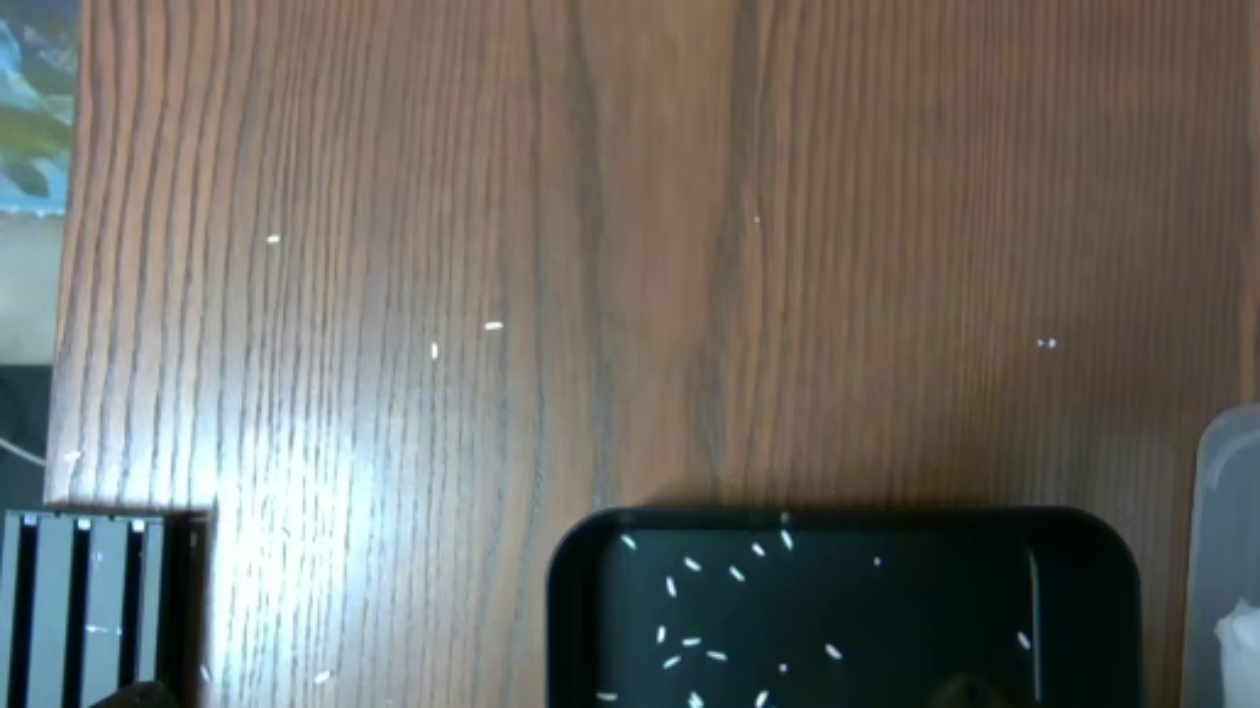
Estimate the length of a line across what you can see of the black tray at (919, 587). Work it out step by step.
Actual size: about 18.9 cm
Edges: (548, 692), (1139, 692)
Size in pixels = 1139 - 548 = 591 px
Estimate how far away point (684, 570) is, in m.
0.289
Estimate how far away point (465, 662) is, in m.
0.294
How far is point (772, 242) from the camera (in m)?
0.296
